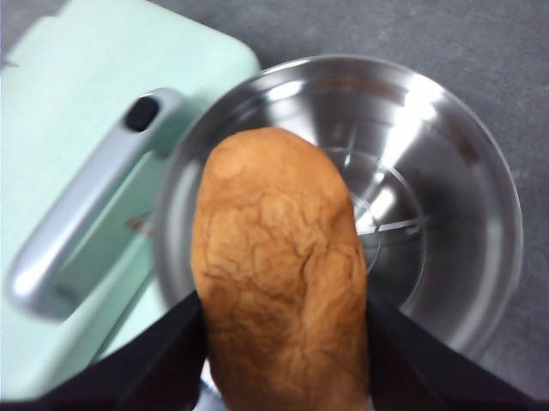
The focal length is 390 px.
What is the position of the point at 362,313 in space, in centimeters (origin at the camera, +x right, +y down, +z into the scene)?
(2.1, 2.9, 10.2)

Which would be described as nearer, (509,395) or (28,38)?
(509,395)

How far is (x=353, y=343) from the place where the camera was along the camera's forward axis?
0.099 meters

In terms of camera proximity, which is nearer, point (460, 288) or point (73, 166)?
point (460, 288)

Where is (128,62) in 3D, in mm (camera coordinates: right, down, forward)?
(-103, -96, 262)

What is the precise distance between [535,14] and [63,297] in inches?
16.96

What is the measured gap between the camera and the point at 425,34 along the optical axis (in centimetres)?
35.0

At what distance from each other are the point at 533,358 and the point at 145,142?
11.39 inches

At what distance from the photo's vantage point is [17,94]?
0.268 meters

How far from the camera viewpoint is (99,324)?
22.7 centimetres

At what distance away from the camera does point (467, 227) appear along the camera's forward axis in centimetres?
18.6

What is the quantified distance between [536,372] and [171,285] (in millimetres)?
255

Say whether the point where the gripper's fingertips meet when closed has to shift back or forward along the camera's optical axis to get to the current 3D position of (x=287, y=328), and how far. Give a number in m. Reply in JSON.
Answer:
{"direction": "back", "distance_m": 0.026}

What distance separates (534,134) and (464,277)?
0.206 m

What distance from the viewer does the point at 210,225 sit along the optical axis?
10.7 cm

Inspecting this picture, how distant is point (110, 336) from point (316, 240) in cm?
19.7

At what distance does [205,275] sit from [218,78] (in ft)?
0.583

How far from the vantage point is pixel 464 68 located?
336 millimetres

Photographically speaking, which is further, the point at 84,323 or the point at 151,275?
the point at 151,275

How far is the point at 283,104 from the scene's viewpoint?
7.63 inches

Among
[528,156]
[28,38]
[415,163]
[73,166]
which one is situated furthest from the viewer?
[528,156]

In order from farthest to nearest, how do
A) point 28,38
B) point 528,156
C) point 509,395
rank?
point 528,156 → point 28,38 → point 509,395

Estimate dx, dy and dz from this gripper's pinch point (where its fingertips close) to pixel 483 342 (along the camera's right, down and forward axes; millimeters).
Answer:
(76, 23, 25)

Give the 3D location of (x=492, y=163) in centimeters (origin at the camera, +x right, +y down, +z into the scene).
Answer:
(9.1, -1.7, 16.7)

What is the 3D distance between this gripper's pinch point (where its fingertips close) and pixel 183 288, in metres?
0.065

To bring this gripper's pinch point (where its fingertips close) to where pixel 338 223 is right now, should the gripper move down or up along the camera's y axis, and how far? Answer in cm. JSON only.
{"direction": "up", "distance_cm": 2.4}

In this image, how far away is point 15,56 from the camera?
0.281 meters
